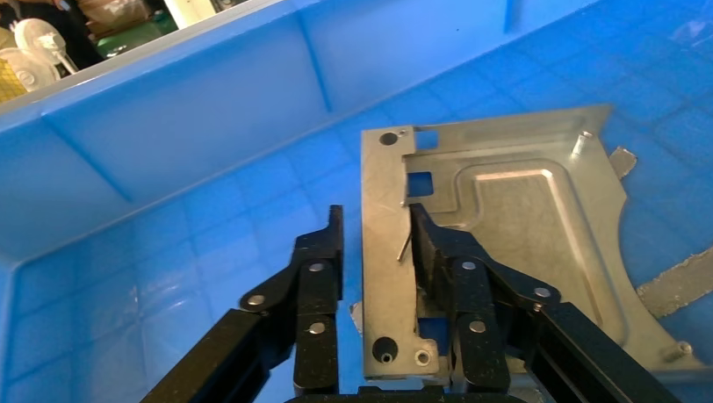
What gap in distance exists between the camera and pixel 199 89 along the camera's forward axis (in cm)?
23.0

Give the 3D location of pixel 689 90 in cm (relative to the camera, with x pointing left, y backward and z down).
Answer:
(-21.5, -24.9, -7.1)

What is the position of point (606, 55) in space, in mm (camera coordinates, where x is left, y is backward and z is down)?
(-183, -283, -107)

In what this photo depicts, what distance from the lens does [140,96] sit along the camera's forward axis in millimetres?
218

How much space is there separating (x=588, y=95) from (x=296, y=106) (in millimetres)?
201

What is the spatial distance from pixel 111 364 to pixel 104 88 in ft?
0.500

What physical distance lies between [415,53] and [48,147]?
242 millimetres

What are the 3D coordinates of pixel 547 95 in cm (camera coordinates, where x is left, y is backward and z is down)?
(-13.4, -26.9, -7.4)

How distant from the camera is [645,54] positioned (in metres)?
0.276

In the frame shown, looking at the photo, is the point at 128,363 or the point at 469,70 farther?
the point at 469,70

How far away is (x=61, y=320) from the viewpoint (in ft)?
0.749

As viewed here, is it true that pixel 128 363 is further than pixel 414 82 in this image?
No

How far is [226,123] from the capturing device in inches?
9.99

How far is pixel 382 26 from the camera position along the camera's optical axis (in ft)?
0.834

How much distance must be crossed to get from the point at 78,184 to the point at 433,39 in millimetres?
258

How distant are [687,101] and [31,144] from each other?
39.4 cm

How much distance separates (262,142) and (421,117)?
0.385 ft

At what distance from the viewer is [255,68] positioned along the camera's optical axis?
0.776 feet

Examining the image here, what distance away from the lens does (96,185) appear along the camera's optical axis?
245 millimetres

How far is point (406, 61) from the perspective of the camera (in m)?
0.281
